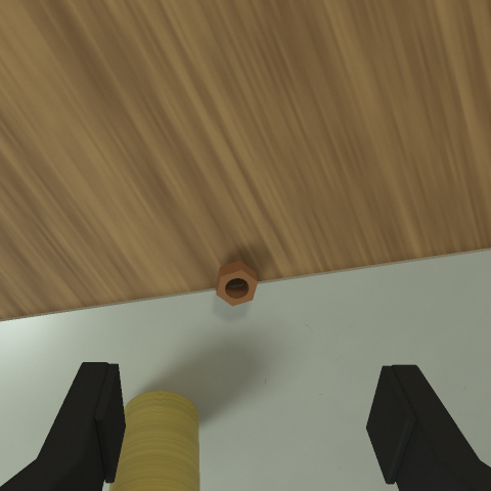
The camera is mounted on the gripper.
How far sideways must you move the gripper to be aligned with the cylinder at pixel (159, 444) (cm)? 3.8 cm left
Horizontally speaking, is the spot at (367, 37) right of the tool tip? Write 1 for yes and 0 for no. 1
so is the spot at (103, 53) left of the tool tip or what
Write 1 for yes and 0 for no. 1
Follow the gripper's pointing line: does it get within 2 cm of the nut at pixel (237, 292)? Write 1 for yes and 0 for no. 0
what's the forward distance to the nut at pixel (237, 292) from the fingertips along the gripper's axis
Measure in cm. 11.4 cm
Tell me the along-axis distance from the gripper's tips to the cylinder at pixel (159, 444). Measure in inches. 2.9 in
